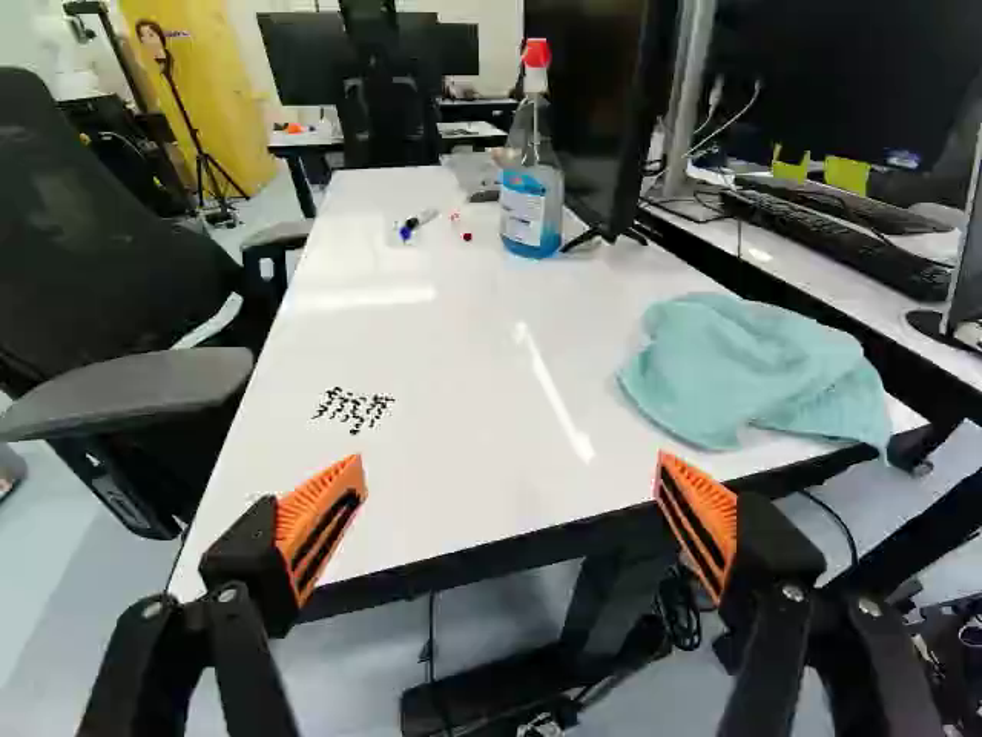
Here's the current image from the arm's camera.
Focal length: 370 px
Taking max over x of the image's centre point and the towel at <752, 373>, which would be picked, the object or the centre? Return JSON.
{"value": "the object"}
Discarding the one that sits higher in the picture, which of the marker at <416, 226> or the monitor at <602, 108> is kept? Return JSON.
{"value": "the marker"}
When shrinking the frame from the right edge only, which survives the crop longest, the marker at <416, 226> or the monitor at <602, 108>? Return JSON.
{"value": "the marker"}
